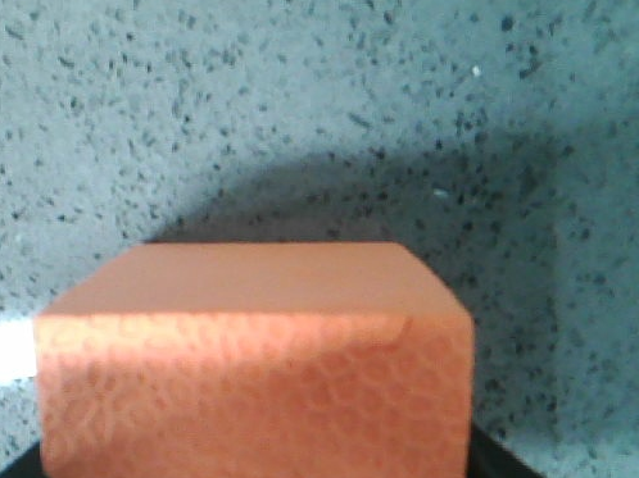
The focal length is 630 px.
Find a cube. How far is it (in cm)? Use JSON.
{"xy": [253, 415], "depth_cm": 8.6}
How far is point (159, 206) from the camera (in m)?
0.147
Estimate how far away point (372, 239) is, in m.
0.145
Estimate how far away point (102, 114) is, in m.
0.144
